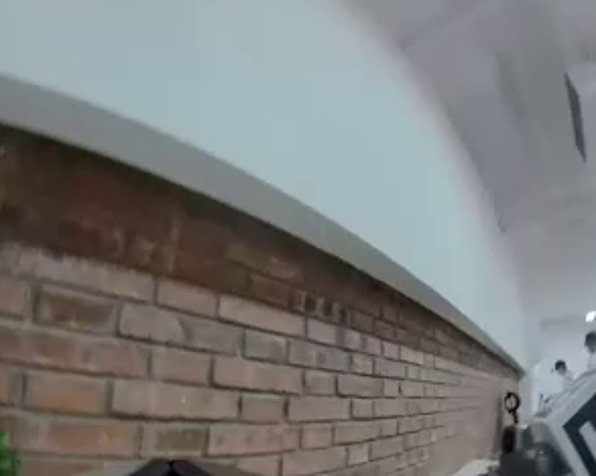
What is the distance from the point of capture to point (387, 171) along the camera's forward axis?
874mm

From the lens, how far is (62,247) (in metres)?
0.346

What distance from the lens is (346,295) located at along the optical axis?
33.40 inches

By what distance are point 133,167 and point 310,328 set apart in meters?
0.500

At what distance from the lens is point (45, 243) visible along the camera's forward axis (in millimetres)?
330

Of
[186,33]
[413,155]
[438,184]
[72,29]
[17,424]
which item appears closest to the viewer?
[17,424]

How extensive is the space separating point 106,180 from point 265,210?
0.279 meters

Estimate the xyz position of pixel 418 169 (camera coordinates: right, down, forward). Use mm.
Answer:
(408, -232, 1115)

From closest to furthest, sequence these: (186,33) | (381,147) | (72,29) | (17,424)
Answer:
(17,424) < (72,29) < (186,33) < (381,147)

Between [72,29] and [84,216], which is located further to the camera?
[84,216]

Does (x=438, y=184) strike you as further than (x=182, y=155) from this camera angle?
Yes

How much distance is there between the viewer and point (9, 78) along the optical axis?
0.235 m

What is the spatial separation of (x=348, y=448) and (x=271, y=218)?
593 mm

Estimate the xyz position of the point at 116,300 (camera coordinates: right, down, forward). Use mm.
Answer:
(-258, 85, 385)

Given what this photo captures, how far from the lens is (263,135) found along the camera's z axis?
51.2 cm

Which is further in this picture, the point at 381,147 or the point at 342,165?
the point at 381,147

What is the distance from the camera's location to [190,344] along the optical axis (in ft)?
1.491

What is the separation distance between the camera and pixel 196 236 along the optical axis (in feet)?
1.756

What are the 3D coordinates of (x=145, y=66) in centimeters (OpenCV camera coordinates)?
(-18.5, -24.7, 37.4)

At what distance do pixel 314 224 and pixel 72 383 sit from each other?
498 mm

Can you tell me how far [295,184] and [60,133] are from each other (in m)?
0.371

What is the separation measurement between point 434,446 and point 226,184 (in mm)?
1304

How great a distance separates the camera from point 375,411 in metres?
0.823
